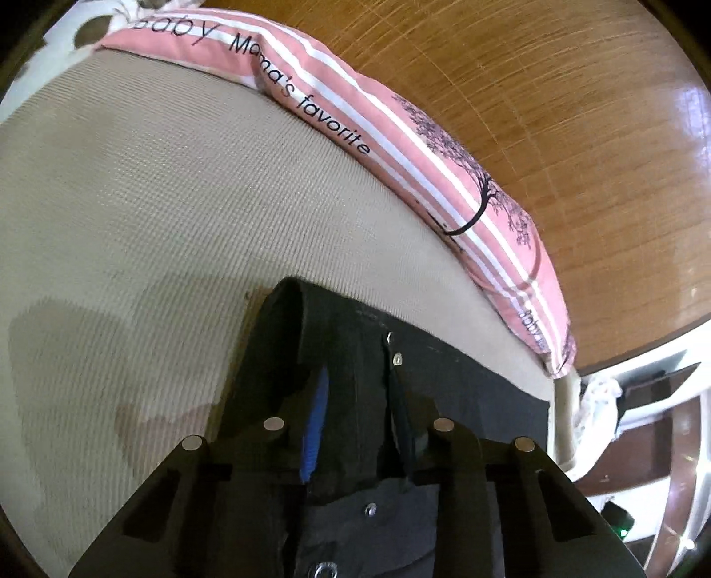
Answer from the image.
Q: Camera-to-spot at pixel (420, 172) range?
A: ~8.6 inches.
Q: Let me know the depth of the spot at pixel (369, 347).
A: ~6.6 inches.
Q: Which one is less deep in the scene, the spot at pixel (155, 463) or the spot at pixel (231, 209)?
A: The spot at pixel (155, 463).
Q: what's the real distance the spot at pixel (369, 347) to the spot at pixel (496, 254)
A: ~8.1 inches.
